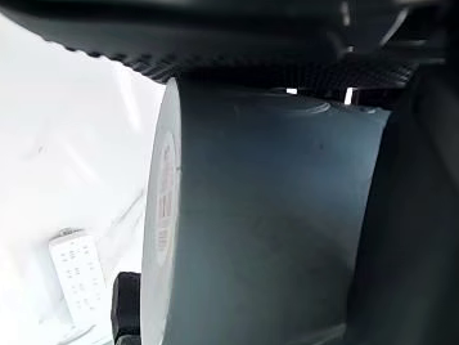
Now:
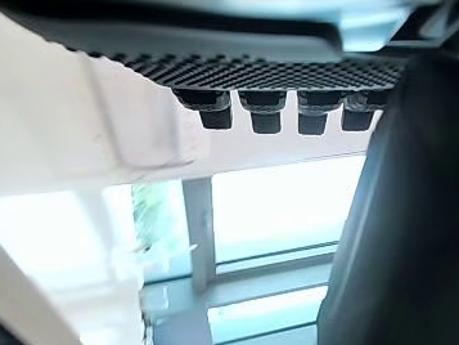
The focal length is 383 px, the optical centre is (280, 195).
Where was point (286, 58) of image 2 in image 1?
on the gripper
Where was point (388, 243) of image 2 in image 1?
moved
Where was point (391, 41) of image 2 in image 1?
on the gripper
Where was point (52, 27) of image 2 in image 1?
on the gripper
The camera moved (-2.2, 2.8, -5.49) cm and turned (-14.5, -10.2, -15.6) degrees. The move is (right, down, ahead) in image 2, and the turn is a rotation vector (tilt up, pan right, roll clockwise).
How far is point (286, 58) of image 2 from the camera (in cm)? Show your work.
Match in image 1: it moves with the camera, so can't triangulate
Estimated depth: about 6.3 cm
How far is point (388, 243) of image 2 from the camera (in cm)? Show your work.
Match in image 1: it moved, so can't triangulate
Estimated depth: about 5.6 cm
